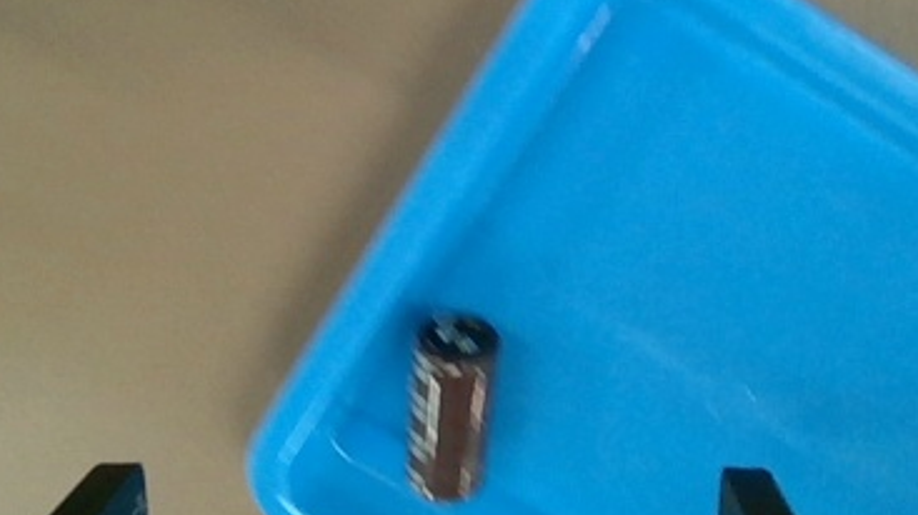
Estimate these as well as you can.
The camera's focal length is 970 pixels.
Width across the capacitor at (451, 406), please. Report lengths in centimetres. Around 2.8 centimetres, I'd say.
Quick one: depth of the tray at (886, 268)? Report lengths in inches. 12.4 inches, roughly.
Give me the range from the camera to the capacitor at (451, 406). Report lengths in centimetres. About 33.0 centimetres from the camera.
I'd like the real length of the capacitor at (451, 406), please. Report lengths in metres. I'd put the capacitor at (451, 406) at 0.069 metres.
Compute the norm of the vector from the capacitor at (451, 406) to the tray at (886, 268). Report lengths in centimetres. They're about 15.1 centimetres apart.
